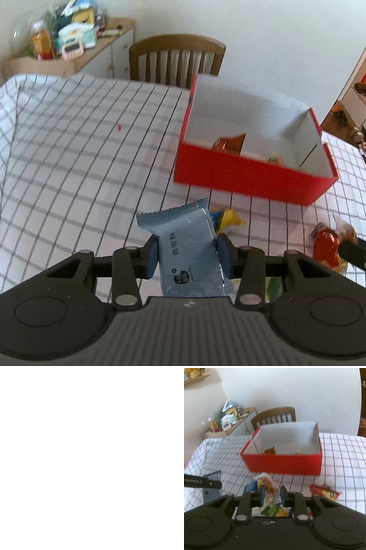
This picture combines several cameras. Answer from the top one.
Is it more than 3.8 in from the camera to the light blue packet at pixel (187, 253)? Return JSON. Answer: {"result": true}
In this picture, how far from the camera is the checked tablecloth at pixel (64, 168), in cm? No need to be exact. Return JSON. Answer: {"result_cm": 36}
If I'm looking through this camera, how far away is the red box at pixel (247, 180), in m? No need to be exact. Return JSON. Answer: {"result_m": 0.33}
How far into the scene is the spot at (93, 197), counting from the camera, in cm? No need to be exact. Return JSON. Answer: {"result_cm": 34}
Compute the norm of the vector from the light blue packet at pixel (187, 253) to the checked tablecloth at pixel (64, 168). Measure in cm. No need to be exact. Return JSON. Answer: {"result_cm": 33}
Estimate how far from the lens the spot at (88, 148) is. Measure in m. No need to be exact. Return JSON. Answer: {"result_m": 0.39}
